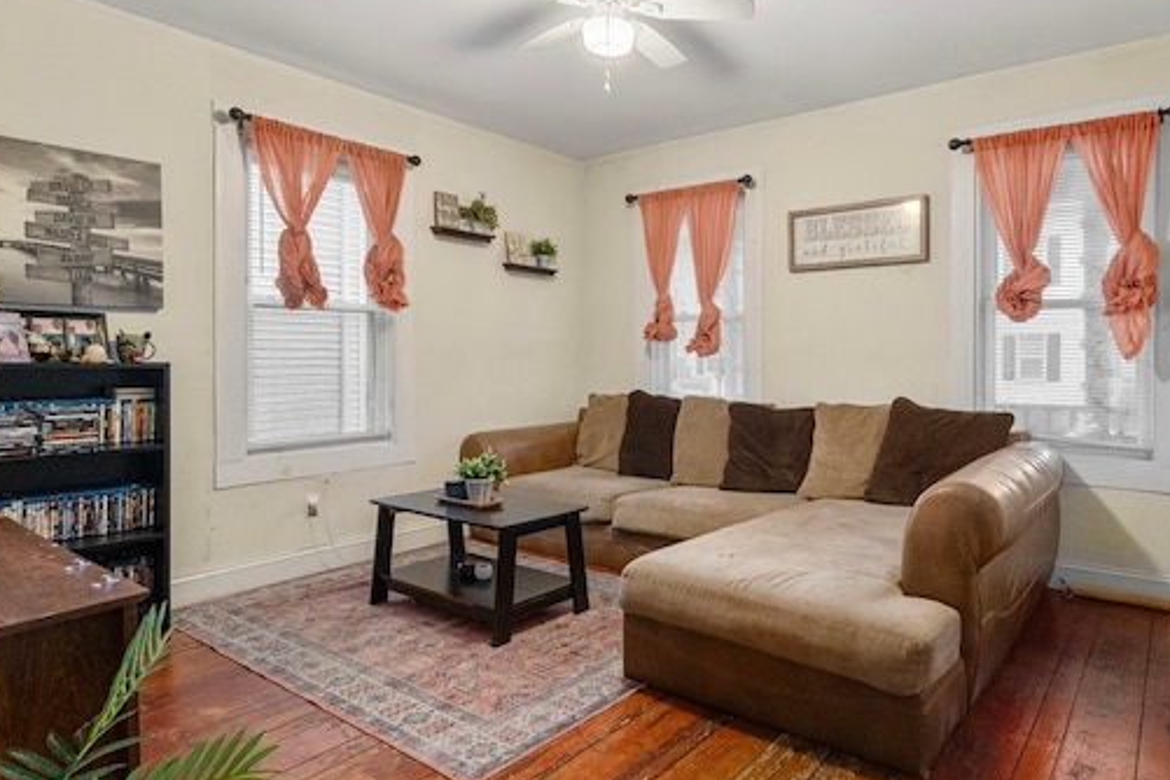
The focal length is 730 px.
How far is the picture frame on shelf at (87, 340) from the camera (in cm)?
297.6
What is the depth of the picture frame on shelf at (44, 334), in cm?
287.1
